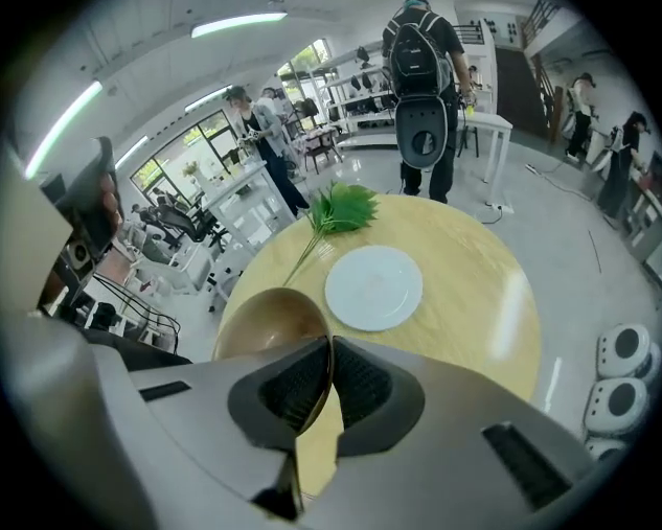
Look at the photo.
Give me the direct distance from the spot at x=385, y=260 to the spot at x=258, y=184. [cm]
156.2 cm
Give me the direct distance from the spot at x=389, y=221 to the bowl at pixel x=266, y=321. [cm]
29.7 cm
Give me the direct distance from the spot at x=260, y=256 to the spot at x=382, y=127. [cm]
398.7 cm
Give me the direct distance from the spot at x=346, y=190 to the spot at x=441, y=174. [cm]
111.0 cm
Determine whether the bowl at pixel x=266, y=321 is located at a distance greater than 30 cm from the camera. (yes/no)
No
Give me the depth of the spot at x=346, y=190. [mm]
284 mm
